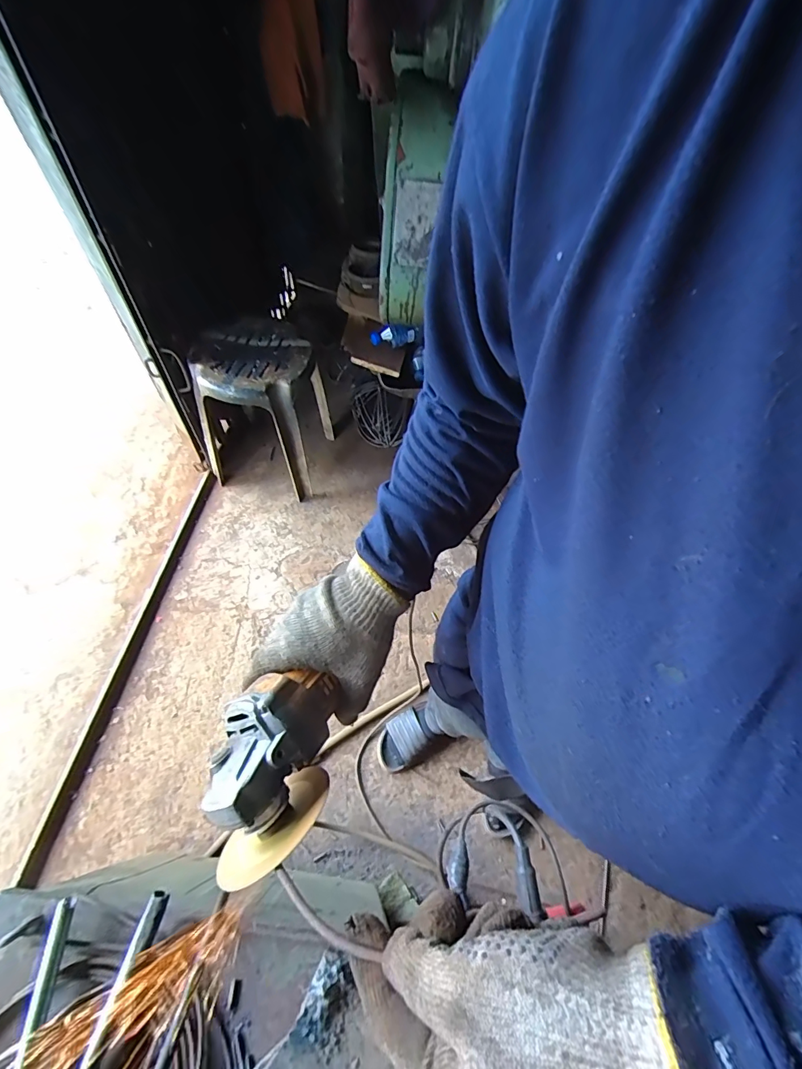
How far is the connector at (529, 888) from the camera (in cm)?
68.9
